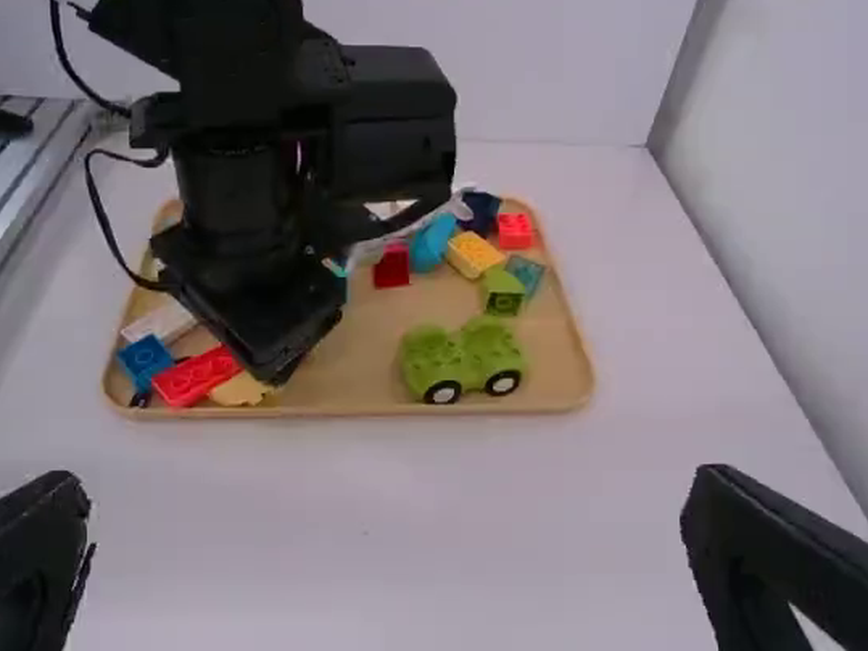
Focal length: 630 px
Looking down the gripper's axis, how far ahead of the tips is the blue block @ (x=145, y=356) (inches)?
12.8 inches

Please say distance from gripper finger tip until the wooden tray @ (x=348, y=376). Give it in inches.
16.1 inches

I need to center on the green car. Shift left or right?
Right

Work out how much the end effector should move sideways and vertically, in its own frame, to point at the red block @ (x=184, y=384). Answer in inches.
Left: 5.9 inches; down: 8.1 inches

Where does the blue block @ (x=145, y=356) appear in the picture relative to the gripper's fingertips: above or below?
Above

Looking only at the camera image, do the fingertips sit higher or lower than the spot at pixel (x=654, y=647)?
Higher

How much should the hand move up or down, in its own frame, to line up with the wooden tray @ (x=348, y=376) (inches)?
Down: 8.6 inches

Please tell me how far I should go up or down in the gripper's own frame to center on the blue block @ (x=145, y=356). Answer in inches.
Down: 7.5 inches

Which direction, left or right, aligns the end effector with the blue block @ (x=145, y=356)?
Left

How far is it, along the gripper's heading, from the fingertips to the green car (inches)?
13.1 inches

